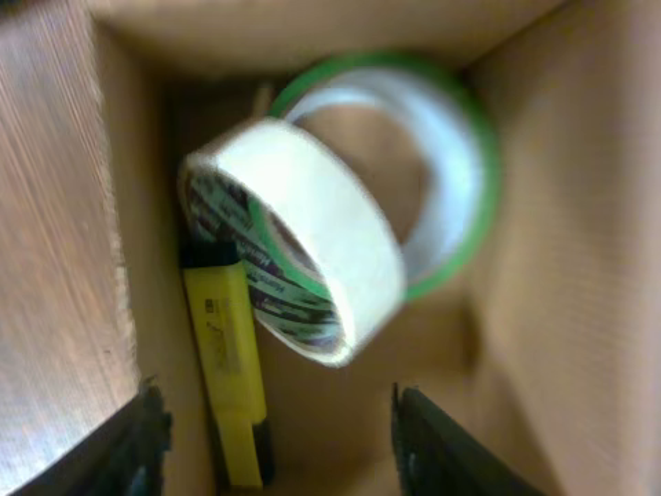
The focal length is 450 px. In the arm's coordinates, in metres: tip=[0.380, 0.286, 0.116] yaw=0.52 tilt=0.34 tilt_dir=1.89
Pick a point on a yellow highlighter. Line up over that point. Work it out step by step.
Yellow highlighter: pixel (214, 276)
Going straight down, the gripper lands at: (266, 309)
Error right in the picture ~ -0.022 m
Error up in the picture ~ 0.015 m
Picture right, in the arm's axes = (cos(yaw), sin(yaw)) = (cos(0.52), sin(0.52)) = (0.868, 0.497)
Picture up, in the arm's axes = (-sin(yaw), cos(yaw)) = (-0.497, 0.868)
Move = error right * picture right + error up * picture up = -0.022 * (0.868, 0.497) + 0.015 * (-0.497, 0.868) = (-0.027, 0.002) m
Target = tip + move = (0.380, 0.286) + (-0.027, 0.002) = (0.353, 0.288) m
Length of the move = sqrt((-0.027)**2 + 0.002**2) = 0.027 m
Already lined up (within 0.02 m)? 0.027 >= 0.02, so no
